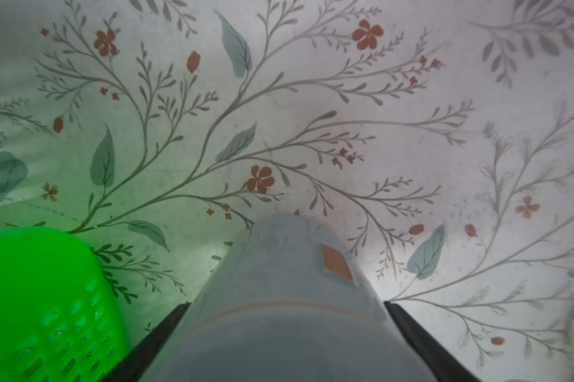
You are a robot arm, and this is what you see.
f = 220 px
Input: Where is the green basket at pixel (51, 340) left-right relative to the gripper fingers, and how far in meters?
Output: 0.098 to the left
